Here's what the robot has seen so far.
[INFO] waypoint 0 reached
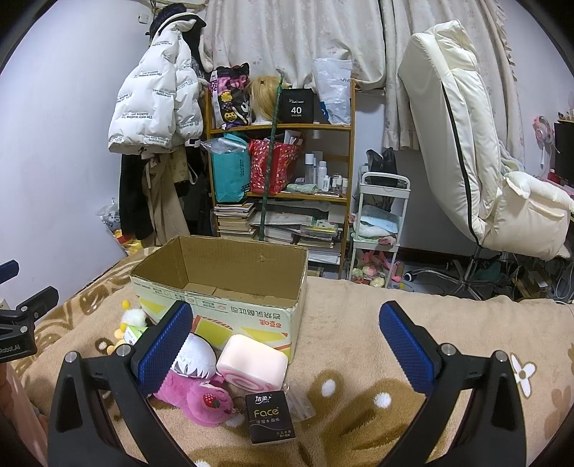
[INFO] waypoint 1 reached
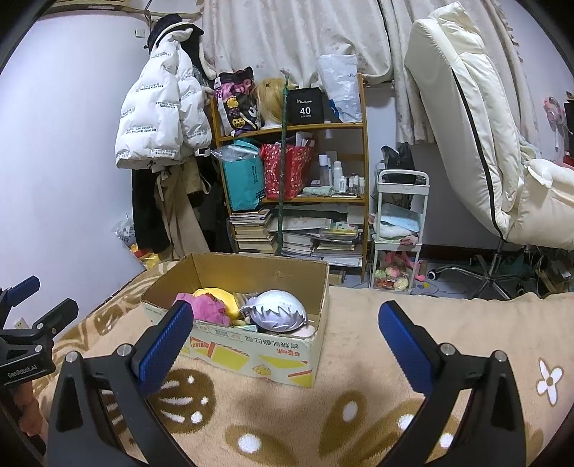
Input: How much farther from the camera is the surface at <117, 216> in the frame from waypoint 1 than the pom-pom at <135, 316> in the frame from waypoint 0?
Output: 72.4 centimeters
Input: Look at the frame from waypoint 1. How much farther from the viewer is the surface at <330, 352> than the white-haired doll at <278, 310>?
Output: Around 6.2 centimeters
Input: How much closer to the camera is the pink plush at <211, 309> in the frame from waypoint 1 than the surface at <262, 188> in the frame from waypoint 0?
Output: 75.0 centimeters
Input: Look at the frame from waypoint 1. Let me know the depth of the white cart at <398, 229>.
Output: Around 77.4 centimeters
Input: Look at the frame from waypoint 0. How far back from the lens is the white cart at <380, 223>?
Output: Around 87.0 centimeters
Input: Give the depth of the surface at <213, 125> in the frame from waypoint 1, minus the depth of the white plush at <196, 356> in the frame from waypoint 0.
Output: 72.3 centimeters
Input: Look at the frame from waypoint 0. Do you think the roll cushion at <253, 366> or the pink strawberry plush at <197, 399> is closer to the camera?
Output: The pink strawberry plush
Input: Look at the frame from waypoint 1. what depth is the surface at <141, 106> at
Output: Around 62.7 centimeters
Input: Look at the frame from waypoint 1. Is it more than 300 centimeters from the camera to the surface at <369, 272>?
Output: No
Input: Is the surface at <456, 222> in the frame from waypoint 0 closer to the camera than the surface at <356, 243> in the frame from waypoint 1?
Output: Yes
